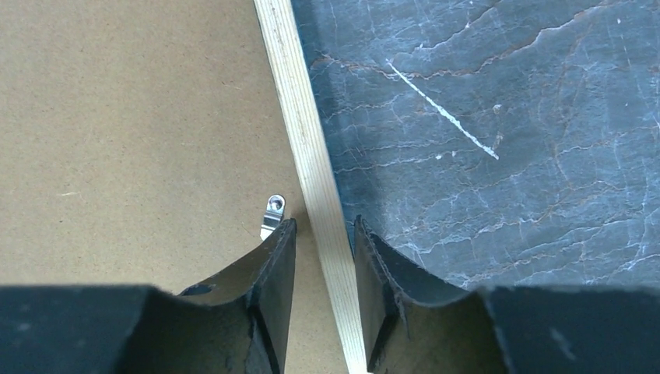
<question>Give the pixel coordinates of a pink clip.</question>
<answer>Can't see any pink clip.</answer>
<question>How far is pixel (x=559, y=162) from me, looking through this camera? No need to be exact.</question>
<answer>Approx. 16 centimetres.</answer>
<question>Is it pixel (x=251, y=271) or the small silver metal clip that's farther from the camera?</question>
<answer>The small silver metal clip.</answer>
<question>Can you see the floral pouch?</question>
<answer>No.</answer>
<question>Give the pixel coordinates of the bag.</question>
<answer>Not visible.</answer>
